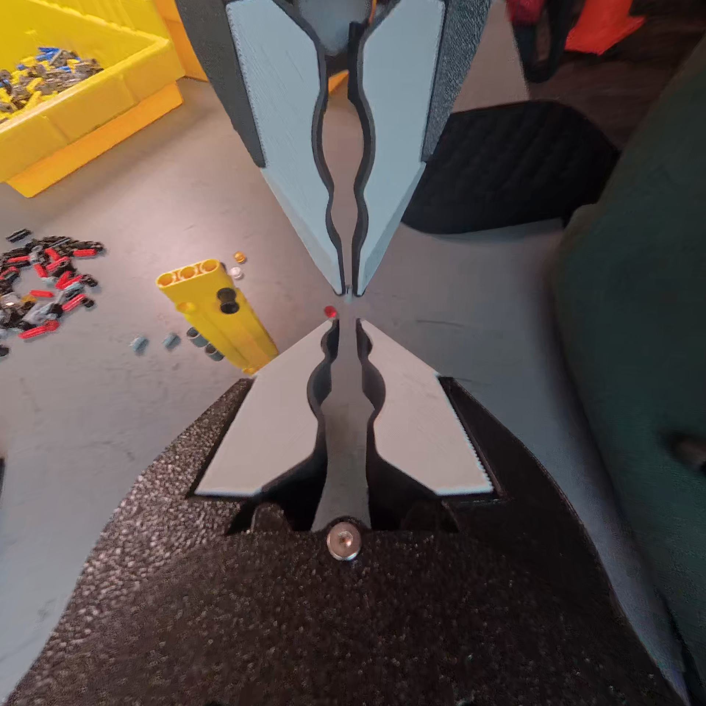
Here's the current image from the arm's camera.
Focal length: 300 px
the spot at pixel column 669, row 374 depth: 0.125 m
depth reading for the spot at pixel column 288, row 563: 0.049 m
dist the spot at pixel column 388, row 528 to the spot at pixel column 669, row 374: 0.141 m
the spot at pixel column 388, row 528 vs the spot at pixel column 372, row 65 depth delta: 0.051 m
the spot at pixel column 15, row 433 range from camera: 0.179 m
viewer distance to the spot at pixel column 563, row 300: 0.171 m
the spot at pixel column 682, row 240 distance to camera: 0.121 m
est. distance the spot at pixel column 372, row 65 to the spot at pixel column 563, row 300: 0.151 m
